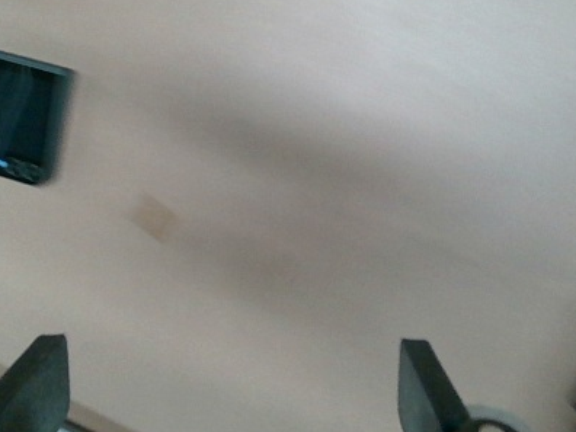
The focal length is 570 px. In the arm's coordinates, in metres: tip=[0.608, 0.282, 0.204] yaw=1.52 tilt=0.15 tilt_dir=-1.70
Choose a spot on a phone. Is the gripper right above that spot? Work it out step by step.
Phone: at (15, 101)
Spot straight below the gripper: (304, 203)
Gap right in the picture ≈ -0.197 m
Gap up in the picture ≈ 0.069 m
Picture right, in the arm's axes = (cos(yaw), sin(yaw)) = (cos(1.52), sin(1.52)) = (0.051, 0.999)
Picture up, in the arm's axes = (-sin(yaw), cos(yaw)) = (-0.999, 0.051)
Move = gap right * picture right + gap up * picture up = -0.197 * (0.051, 0.999) + 0.069 * (-0.999, 0.051) = (-0.079, -0.193) m
New position = tip + move = (0.608, 0.282) + (-0.079, -0.193) = (0.529, 0.089) m
Length of the move = sqrt((-0.079)^2 + (-0.193)^2) = 0.209 m
Lined up (within 0.02 m)? 0.209 >= 0.02, so no
